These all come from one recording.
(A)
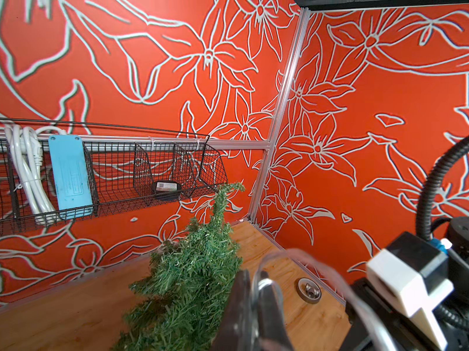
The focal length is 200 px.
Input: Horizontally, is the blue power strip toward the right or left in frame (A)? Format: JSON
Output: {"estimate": "left"}
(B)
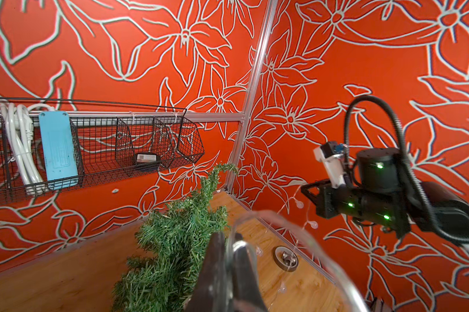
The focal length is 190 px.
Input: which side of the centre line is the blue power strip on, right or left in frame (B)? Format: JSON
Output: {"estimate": "left"}
